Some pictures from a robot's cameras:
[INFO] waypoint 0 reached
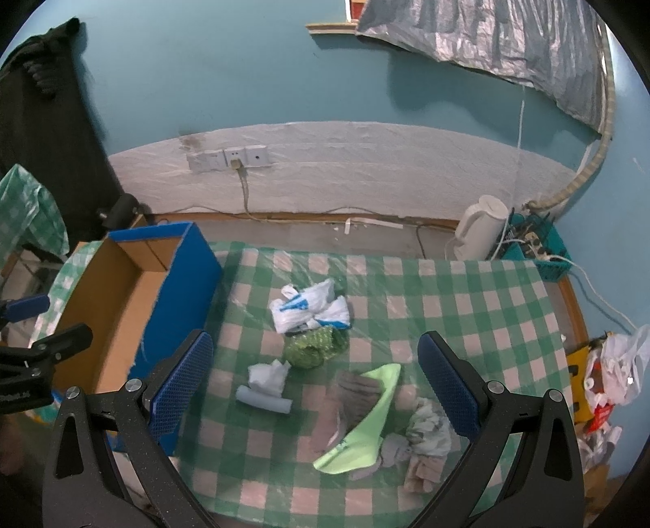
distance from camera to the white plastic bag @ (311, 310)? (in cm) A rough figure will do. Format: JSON {"answer_cm": 32}
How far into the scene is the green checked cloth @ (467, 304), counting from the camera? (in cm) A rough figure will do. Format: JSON {"answer_cm": 35}
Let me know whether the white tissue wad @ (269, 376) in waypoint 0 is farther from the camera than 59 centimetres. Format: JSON {"answer": false}
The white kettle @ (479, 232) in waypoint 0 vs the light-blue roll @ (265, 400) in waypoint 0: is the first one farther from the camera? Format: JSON {"answer": true}
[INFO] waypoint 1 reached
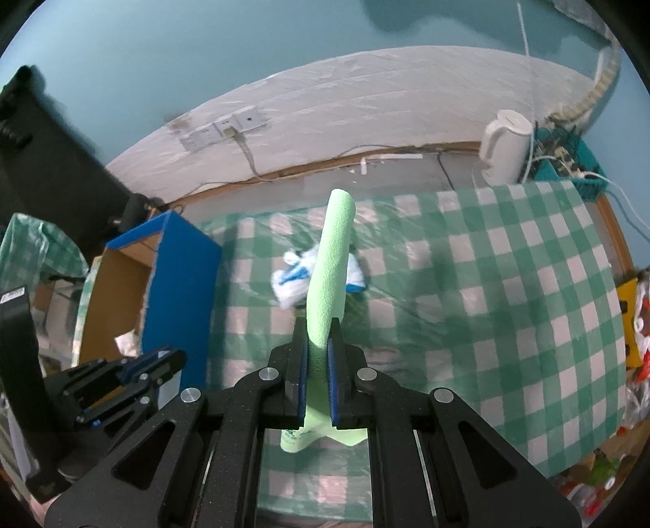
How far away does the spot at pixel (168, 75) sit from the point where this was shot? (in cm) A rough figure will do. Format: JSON {"answer_cm": 52}
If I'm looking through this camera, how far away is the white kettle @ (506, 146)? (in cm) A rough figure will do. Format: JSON {"answer_cm": 51}
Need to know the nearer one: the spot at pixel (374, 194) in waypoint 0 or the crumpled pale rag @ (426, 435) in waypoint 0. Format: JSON {"answer": "crumpled pale rag @ (426, 435) in waypoint 0"}
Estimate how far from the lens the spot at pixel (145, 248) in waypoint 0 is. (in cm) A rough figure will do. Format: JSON {"answer_cm": 37}
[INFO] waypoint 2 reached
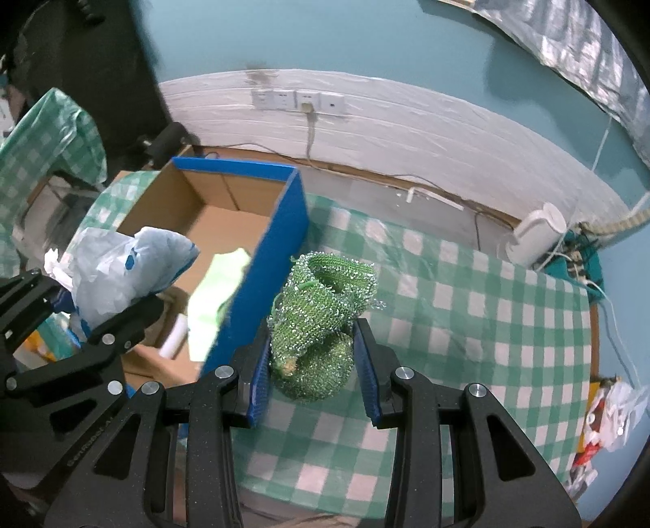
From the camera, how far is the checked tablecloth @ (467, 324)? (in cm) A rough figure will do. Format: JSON {"answer_cm": 30}
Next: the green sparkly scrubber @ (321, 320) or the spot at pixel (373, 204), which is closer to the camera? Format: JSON {"answer": "green sparkly scrubber @ (321, 320)"}
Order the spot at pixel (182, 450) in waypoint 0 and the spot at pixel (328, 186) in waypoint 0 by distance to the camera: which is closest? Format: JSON {"answer": "spot at pixel (182, 450) in waypoint 0"}
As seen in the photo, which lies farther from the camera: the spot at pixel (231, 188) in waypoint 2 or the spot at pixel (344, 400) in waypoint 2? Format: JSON {"answer": "spot at pixel (231, 188) in waypoint 2"}
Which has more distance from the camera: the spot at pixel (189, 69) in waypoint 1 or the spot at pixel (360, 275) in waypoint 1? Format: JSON {"answer": "spot at pixel (189, 69) in waypoint 1"}
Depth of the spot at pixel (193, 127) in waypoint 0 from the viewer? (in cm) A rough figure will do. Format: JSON {"answer_cm": 73}
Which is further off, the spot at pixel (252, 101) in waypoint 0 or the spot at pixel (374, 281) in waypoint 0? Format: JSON {"answer": "spot at pixel (252, 101) in waypoint 0"}
